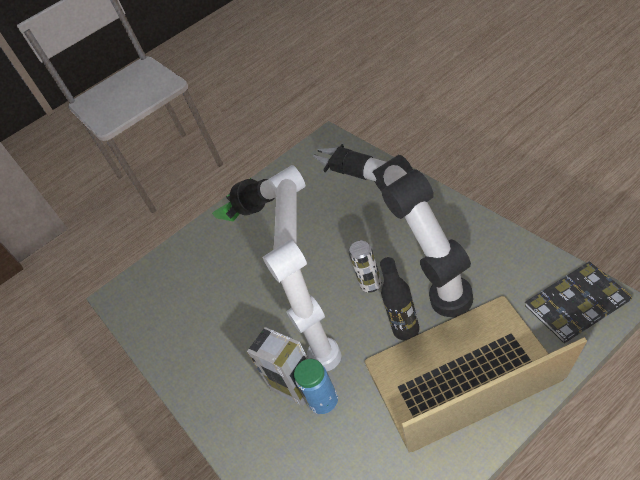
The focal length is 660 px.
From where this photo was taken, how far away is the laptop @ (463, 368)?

~4.4 feet

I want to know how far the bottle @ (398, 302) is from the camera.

~4.4 feet

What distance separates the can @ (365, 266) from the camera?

~4.8 feet

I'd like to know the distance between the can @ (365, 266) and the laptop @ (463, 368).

~1.0 feet

